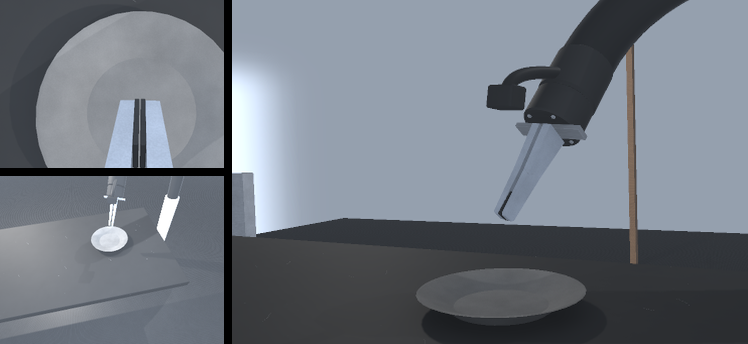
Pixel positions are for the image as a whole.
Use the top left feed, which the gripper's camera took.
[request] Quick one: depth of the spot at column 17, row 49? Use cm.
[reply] ~21.3 cm
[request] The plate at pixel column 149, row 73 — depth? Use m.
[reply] ~0.205 m
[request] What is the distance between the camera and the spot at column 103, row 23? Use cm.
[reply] ~19.3 cm
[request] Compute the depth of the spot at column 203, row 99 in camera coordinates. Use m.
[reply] ~0.199 m
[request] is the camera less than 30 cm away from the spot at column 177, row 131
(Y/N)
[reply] Y
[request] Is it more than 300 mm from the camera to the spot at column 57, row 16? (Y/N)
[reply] N
